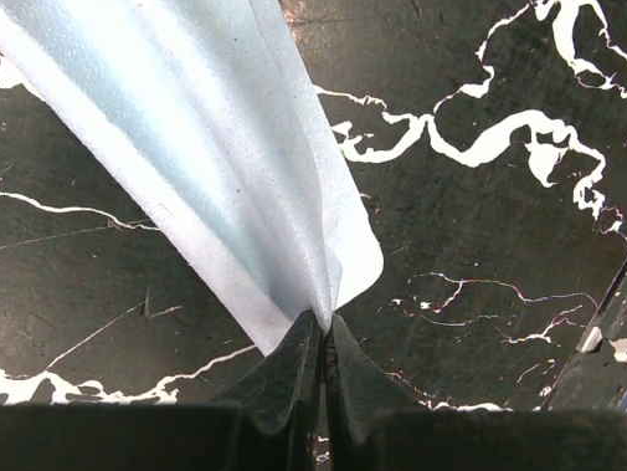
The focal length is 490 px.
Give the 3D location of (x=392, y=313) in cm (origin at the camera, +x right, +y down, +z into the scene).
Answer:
(3.0, 3.0, 18.2)

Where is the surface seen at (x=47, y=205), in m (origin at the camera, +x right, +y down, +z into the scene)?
(-0.067, -0.008, 0.125)

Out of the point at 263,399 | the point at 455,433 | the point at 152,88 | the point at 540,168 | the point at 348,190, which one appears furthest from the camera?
the point at 540,168

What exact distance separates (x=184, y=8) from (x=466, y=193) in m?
0.108

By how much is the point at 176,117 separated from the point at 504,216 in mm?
124

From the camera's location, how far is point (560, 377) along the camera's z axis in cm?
24.5

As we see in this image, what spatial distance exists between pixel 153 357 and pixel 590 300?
19.5cm

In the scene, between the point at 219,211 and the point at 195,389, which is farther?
the point at 195,389

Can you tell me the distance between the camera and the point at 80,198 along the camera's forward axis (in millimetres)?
127

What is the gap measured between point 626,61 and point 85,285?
0.197 m

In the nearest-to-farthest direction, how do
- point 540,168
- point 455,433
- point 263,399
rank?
point 455,433 → point 263,399 → point 540,168

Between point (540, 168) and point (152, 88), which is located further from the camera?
point (540, 168)

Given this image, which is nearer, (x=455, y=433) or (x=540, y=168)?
(x=455, y=433)

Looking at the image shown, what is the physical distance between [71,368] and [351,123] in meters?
0.111

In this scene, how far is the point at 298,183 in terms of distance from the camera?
14.0 cm

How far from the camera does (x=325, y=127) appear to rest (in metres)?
0.143

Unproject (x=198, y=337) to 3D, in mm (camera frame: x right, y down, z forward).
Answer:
(-37, 33, 156)

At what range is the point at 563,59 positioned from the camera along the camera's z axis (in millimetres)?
164

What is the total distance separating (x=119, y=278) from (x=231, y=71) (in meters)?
0.065

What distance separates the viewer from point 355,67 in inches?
5.50

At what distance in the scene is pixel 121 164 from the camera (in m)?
0.126

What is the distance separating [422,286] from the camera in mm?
182

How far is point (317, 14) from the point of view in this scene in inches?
5.14
